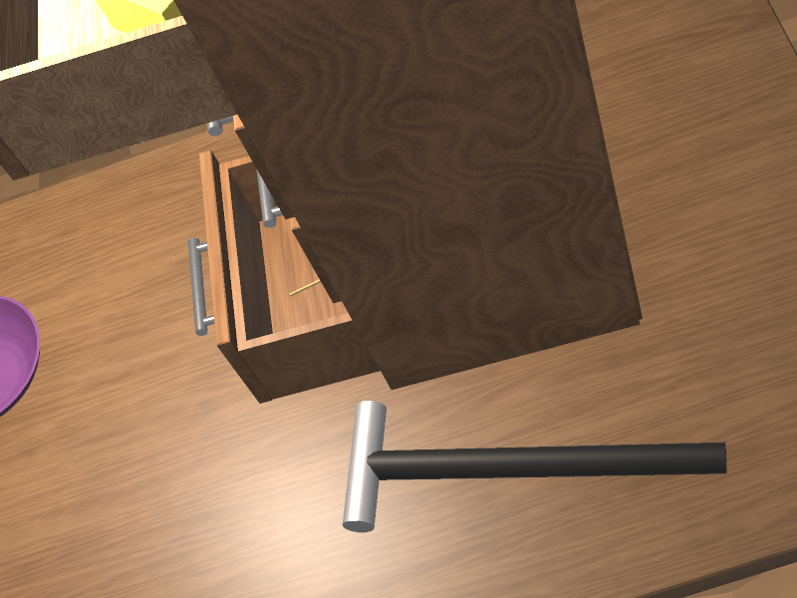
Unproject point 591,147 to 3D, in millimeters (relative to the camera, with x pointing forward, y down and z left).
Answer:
(997, -108, -137)

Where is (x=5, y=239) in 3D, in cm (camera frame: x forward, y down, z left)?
(144.8, -6.1, 40.6)

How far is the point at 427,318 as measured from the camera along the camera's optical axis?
3.779 ft

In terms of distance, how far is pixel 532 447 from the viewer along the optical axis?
1.16m

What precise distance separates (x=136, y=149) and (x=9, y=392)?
1.34 metres

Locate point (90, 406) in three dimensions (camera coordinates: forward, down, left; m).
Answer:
(1.313, 0.100, 0.289)

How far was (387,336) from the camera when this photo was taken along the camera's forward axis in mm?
1165

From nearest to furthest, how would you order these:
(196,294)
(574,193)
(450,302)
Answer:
(574,193) → (450,302) → (196,294)

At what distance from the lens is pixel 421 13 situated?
0.86 meters

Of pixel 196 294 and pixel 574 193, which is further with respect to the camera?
pixel 196 294

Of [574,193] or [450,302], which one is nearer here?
[574,193]

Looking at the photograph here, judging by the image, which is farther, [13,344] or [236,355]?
[13,344]

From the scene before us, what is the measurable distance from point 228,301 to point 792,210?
0.50m

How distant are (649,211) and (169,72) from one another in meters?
0.53

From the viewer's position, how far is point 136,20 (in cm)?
96.6

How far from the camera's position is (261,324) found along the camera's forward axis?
125.3 centimetres

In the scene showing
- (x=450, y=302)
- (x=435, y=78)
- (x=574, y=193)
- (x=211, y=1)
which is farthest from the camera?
(x=450, y=302)

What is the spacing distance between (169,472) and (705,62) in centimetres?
63.3

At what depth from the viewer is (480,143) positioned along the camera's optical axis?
975mm

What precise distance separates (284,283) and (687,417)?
396 millimetres

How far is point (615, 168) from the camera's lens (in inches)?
51.22

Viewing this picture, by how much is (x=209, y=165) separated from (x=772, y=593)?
1.06 metres

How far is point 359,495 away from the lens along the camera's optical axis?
1165 millimetres
